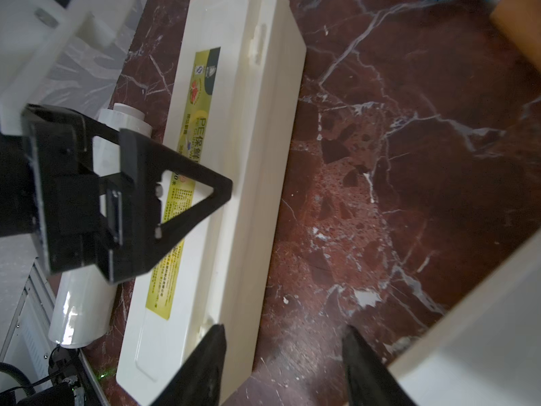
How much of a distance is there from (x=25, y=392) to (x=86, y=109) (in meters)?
0.482

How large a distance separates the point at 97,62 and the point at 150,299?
504mm

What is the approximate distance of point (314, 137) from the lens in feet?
0.777

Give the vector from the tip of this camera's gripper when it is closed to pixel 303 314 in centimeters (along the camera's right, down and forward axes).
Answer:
(2.7, 5.0, 12.4)

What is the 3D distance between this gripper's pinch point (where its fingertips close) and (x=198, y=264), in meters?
0.099

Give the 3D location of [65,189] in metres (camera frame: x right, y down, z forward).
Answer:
(-0.089, -0.005, 0.104)

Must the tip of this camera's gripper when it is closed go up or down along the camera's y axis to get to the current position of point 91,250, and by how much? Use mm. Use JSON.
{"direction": "up", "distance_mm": 29}

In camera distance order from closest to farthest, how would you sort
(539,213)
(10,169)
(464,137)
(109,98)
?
1. (10,169)
2. (539,213)
3. (464,137)
4. (109,98)

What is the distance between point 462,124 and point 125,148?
0.231 metres

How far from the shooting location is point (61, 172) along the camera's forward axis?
10.1 cm

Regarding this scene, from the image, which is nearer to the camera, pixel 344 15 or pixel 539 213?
pixel 539 213

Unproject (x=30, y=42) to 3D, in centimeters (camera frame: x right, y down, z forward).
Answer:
(-10.4, -6.5, 10.4)

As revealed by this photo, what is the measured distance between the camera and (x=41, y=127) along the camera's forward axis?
0.094 m

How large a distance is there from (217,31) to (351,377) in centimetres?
23.5

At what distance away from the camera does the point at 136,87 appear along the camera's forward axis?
0.420 m

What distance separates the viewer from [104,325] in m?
0.350

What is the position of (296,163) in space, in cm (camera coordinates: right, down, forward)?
(2.9, -3.9, 24.4)

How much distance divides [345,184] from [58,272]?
0.205 metres

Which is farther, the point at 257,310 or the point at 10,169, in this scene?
the point at 257,310

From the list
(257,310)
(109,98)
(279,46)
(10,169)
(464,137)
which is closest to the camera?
(10,169)

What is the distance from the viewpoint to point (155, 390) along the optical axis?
17.7 centimetres

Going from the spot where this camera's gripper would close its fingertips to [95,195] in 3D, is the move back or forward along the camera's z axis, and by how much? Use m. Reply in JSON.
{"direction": "forward", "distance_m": 0.017}

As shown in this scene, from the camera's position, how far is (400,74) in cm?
20.2

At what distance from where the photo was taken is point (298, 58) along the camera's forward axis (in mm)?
237

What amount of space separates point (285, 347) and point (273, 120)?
0.668 feet

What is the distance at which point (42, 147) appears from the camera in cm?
9.5

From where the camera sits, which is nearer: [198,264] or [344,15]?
[198,264]
